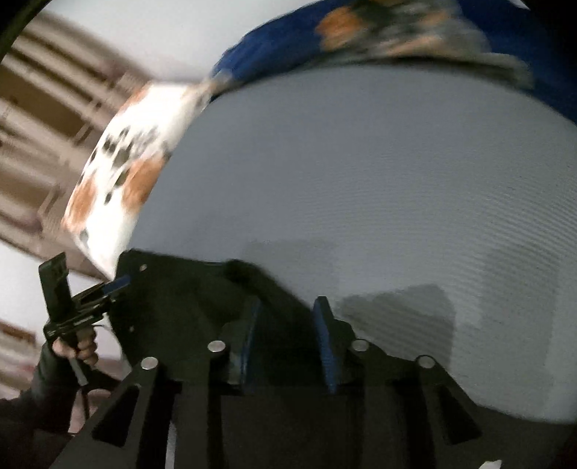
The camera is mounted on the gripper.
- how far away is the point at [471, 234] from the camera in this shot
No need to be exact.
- 0.13m
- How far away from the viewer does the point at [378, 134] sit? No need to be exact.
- 0.20m
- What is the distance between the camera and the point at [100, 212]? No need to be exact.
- 0.48m
